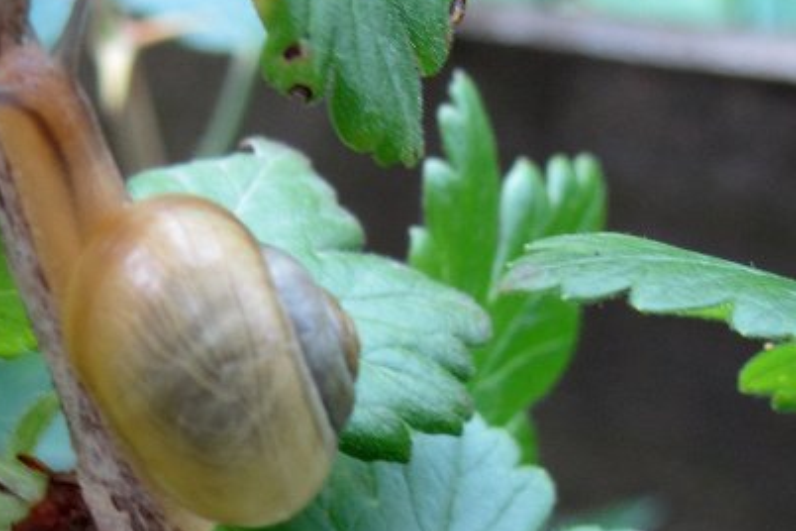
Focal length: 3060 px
What's the camera depth reading for the snail shell? Report lengths in cm. A rough figure will do.
Answer: about 15 cm
In this picture, how far from the camera is the spot at pixel (341, 58)? Report lengths in cm. A rough figure will do.
Answer: about 17 cm
Please report the distance between the lens and the spot at pixel (460, 260). Report lengths in cm. A rough figure will do.
Answer: about 22 cm
Between the spot at pixel (507, 492) and the spot at pixel (268, 286), which is nearer the lens?
Answer: the spot at pixel (268, 286)
Distance of the spot at pixel (507, 492) relative to the spot at pixel (268, 286)? Report lengths in cm. A rough figure will do.
Answer: about 5 cm
